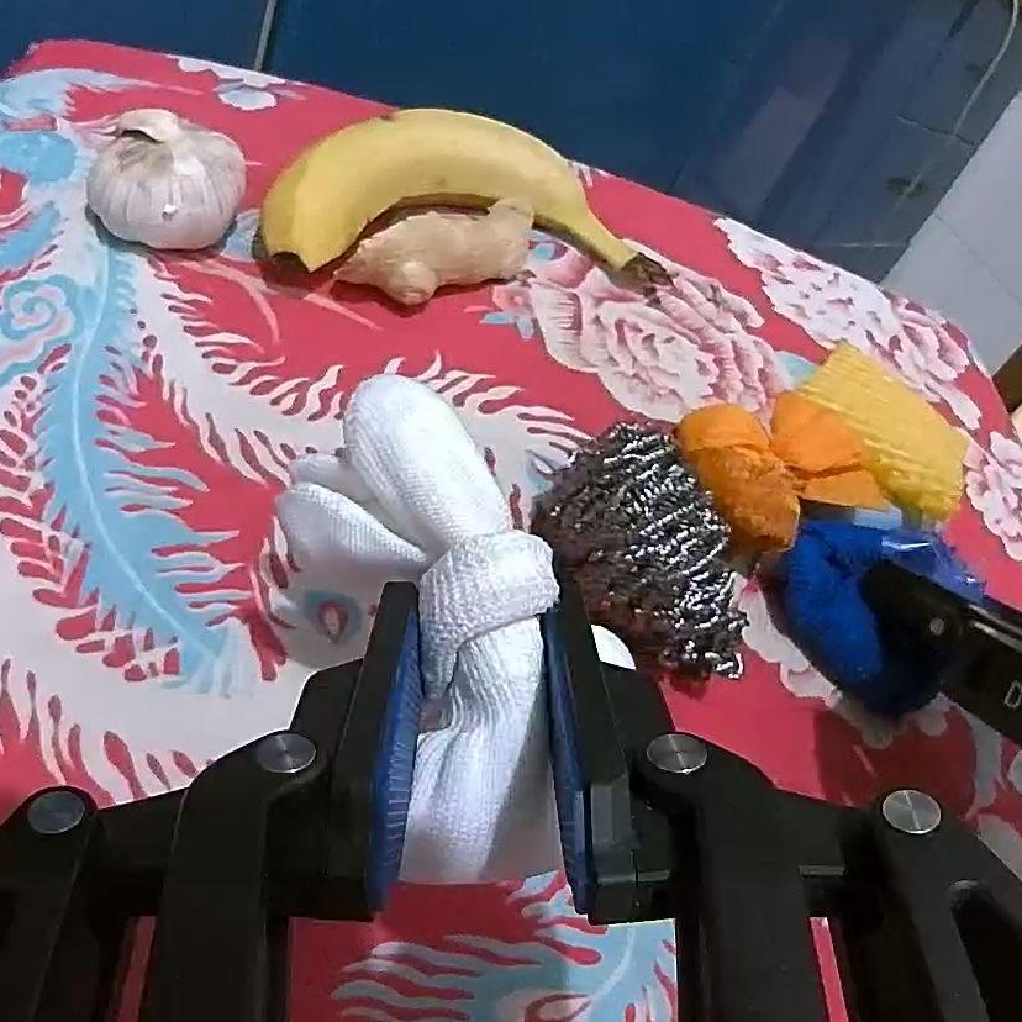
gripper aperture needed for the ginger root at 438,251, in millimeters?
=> 28 millimeters
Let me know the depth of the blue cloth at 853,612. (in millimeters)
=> 204 millimeters
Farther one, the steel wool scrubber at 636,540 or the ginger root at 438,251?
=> The ginger root
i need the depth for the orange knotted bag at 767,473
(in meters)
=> 0.22 meters
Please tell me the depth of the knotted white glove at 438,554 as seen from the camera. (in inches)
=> 5 inches
